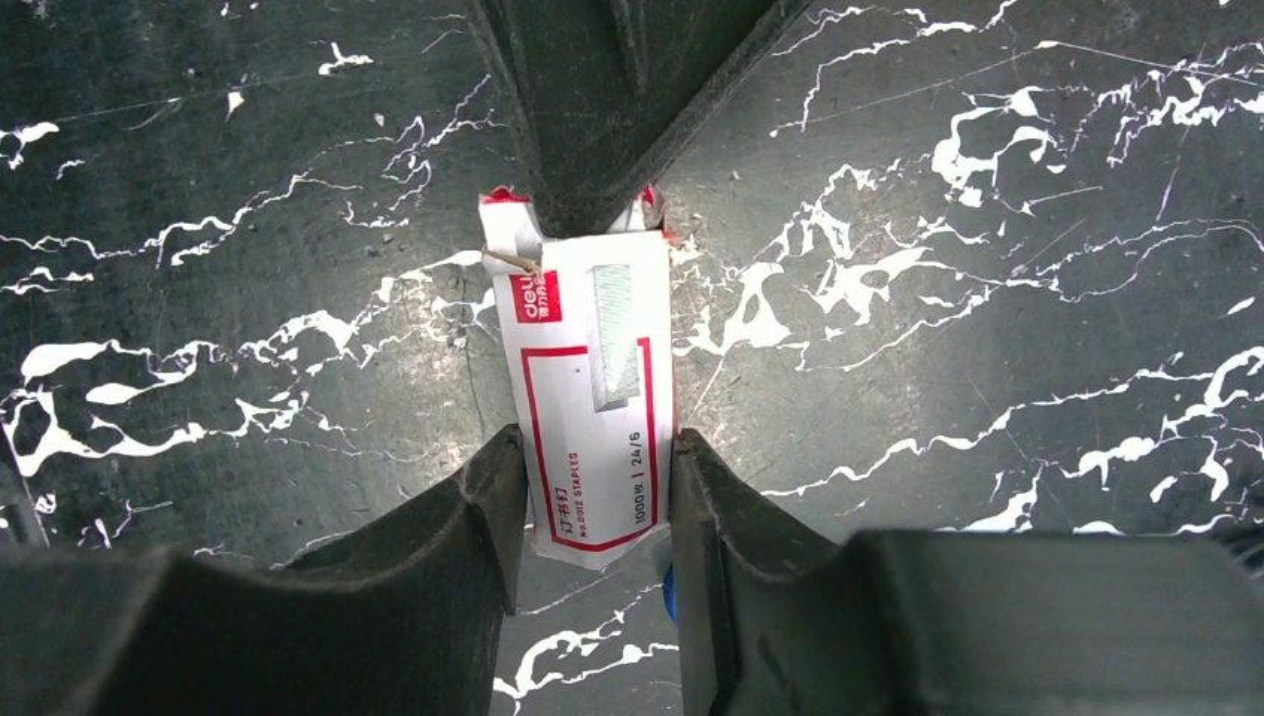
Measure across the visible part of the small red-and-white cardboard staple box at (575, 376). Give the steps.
Actual span ≈ 3.2 cm
Endpoints: (511, 382), (672, 368)
Apparent span = √((672 − 511)² + (382 − 368)²) = 162 px
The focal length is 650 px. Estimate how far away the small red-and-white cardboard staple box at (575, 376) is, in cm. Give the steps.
Distance = focal length × actual span / apparent span = 650 × 3.2 / 162 = 12.8 cm
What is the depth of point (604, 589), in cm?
22.3
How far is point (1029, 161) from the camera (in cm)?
21.3
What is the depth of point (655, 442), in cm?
13.2
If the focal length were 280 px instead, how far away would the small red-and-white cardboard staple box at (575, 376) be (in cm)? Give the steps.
Distance = focal length × actual span / apparent span = 280 × 3.2 / 162 = 5.5 cm
